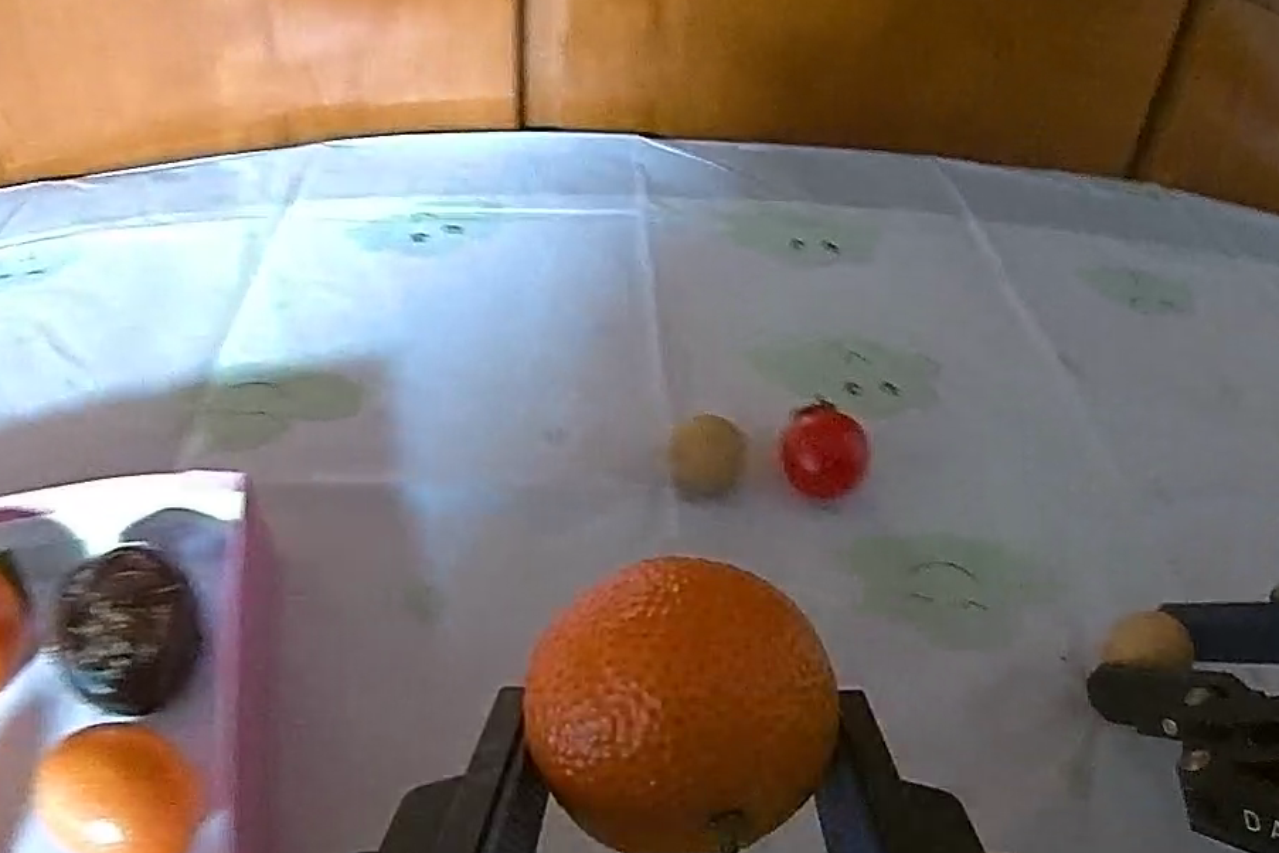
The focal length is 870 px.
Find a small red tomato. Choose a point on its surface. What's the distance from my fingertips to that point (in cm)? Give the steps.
Where the fingertips would meet: at (675, 710), depth ≈ 13.1 cm
Small red tomato: at (822, 444), depth ≈ 26.1 cm
Forward = object depth − fingertip depth = 26.1 − 13.1 = 13.0 cm
Right of the fingertips ≈ 4.4 cm
Down from the fingertips ≈ -4.7 cm
Straight-line distance = √(forward² + right² + down²) = √(13.0² + 4.4² + (-4.7)²) = 14.5 cm
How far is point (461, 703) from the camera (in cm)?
20.6
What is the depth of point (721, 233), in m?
0.372
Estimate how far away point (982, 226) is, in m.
0.408
